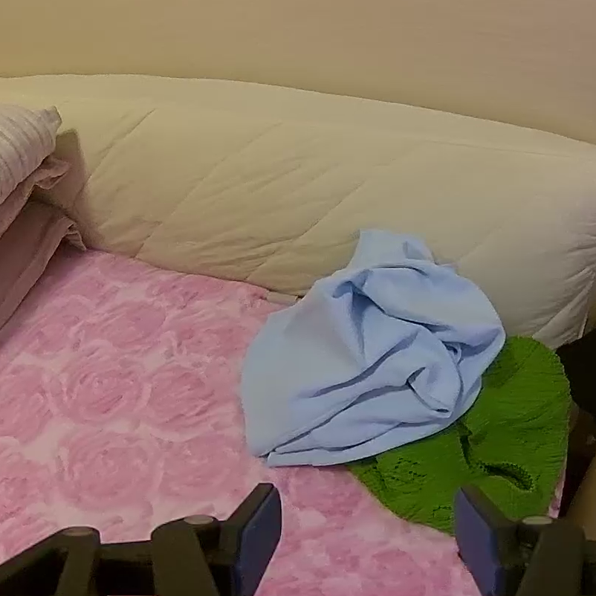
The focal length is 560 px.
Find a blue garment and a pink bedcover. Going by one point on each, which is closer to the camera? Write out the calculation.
Blue garment: at (380, 359), depth ≈ 57.2 cm
Pink bedcover: at (99, 412), depth ≈ 65.9 cm
Depths: 57.2 < 65.9
Answer: blue garment
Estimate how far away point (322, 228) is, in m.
0.740
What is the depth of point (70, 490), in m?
0.579
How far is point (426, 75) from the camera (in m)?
0.752
